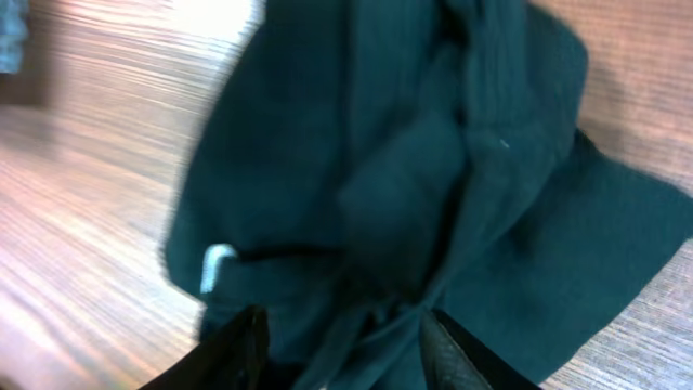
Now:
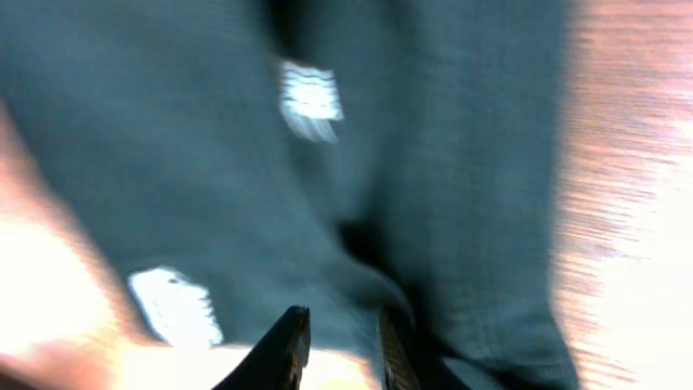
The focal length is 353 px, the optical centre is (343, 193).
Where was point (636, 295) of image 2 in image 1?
out of view
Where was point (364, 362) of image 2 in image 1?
out of view
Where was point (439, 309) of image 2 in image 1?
out of view
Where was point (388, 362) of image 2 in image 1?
on the gripper
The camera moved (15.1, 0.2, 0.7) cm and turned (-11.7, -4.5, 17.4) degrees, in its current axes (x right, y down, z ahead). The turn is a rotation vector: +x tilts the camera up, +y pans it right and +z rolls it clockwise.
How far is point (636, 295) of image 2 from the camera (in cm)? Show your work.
Match in image 1: out of view, so can't triangulate
Depth by eye ≈ 9.7 cm
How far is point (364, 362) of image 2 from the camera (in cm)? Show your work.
Match in image 1: out of view, so can't triangulate
Depth by eye ≈ 14.9 cm
